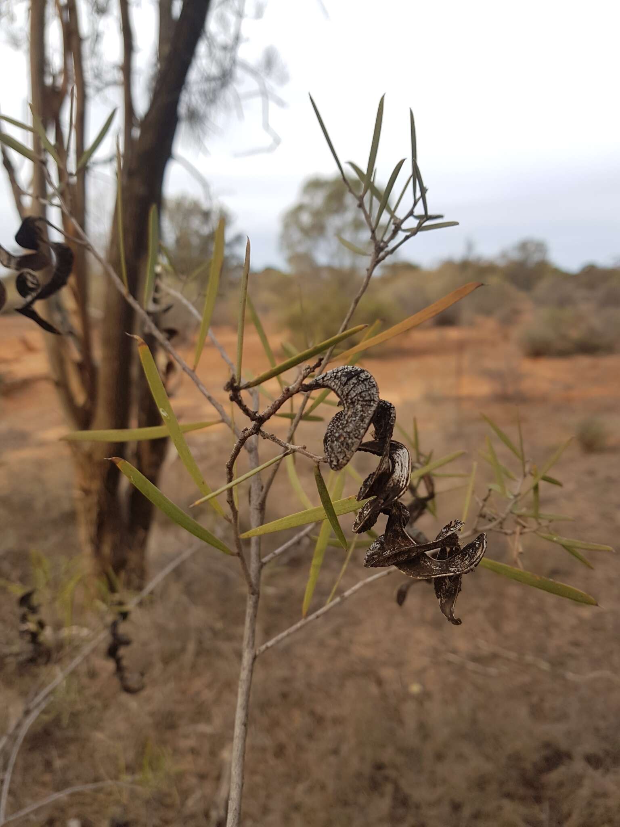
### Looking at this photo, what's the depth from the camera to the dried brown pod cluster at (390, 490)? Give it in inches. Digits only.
8.7

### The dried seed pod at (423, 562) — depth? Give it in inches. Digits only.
9.5

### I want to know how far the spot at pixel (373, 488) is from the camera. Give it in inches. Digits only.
8.9

